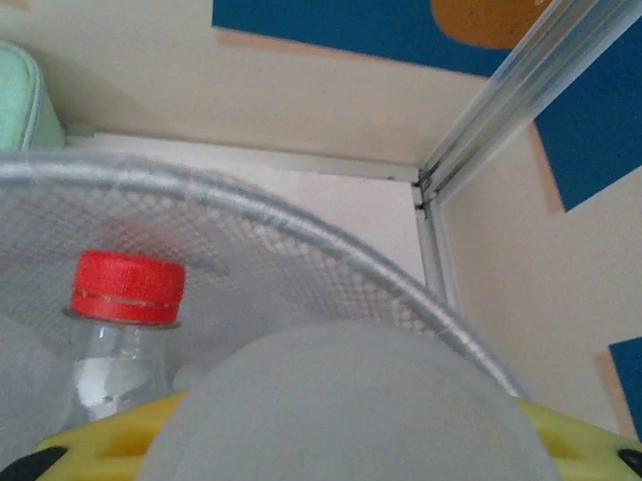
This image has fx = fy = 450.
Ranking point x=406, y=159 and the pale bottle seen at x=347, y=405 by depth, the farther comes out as point x=406, y=159.
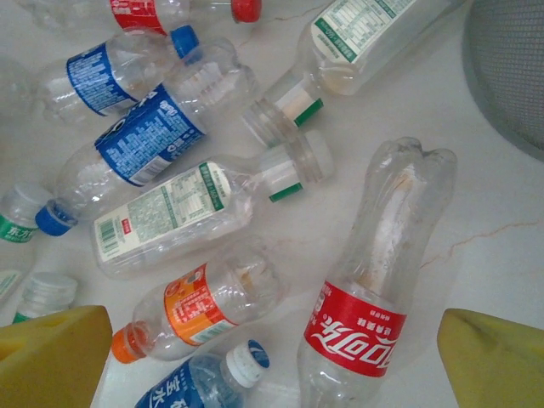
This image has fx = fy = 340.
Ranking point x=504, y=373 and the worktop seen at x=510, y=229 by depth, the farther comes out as the worktop seen at x=510, y=229.
